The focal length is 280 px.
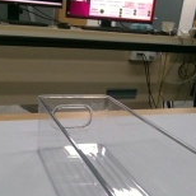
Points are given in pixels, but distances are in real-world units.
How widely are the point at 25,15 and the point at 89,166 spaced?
2.168 meters

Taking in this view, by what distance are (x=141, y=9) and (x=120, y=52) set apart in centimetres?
48.3

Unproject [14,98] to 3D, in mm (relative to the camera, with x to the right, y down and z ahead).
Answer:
(-472, 4, 1524)

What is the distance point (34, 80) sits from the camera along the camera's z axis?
5.056ft

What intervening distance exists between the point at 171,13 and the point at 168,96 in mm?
2213

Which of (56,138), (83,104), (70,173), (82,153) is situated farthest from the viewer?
(83,104)

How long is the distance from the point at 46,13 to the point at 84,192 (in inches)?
83.38

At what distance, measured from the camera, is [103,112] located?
0.378m

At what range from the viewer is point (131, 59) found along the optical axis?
1.732 meters

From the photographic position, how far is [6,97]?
1504 mm

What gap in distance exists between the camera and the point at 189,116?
57.7 cm

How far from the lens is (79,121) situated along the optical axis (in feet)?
1.277

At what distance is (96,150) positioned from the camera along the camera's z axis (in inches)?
14.63

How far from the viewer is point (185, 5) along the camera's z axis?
3.756 meters

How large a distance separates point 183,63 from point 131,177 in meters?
1.699

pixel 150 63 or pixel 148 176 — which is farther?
pixel 150 63

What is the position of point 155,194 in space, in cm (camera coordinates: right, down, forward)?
(5.8, 9.7, 28.0)

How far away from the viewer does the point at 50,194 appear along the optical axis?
27.2 cm

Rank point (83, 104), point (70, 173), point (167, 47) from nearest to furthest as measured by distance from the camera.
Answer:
point (70, 173), point (83, 104), point (167, 47)

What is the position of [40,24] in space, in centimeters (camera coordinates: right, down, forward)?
(-35.3, -44.1, 167.0)

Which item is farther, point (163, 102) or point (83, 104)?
point (163, 102)

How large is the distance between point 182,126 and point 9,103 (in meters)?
1.199

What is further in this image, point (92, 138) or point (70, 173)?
point (92, 138)
